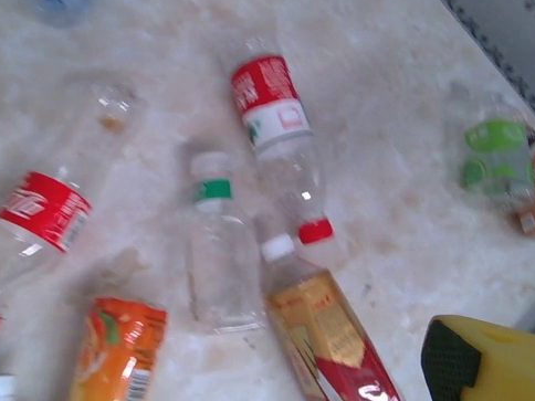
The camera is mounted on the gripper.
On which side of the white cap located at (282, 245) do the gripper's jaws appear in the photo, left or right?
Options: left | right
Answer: left
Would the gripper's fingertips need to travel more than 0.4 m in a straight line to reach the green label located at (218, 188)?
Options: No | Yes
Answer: No
